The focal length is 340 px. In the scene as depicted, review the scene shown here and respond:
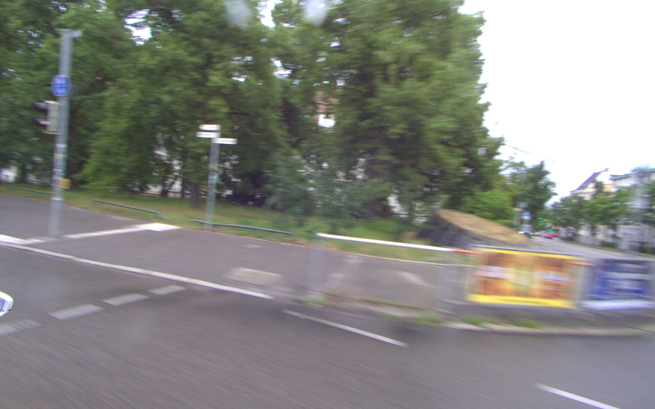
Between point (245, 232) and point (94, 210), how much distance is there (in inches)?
229

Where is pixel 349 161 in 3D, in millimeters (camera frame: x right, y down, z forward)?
(721, -1757, 11852)

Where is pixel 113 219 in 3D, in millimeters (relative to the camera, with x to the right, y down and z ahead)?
(-6612, 178, 10319)

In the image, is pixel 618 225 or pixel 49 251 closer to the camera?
pixel 49 251

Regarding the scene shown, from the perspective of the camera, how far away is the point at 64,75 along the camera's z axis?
6.97 meters

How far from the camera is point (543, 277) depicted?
552 cm

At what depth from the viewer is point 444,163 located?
35.5 ft

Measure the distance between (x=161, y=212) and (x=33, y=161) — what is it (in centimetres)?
788

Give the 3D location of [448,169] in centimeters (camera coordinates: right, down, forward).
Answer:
(386, -137, 1091)

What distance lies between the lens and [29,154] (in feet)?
46.2

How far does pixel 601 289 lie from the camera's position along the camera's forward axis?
19.2 feet

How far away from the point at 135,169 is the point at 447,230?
13549 millimetres

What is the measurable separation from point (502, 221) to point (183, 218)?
20.2 metres

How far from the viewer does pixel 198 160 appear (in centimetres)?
1484

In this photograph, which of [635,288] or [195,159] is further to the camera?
[195,159]

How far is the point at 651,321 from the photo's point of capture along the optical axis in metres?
6.15

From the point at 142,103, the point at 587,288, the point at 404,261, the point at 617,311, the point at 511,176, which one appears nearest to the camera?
the point at 587,288

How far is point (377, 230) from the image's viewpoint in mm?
12277

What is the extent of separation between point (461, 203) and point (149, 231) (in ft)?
54.5

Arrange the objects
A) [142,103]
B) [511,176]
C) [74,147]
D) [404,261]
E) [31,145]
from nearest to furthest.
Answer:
[404,261] → [142,103] → [31,145] → [74,147] → [511,176]

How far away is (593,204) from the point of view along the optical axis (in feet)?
189

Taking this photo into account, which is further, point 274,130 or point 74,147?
point 74,147

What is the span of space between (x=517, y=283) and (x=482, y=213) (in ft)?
71.4
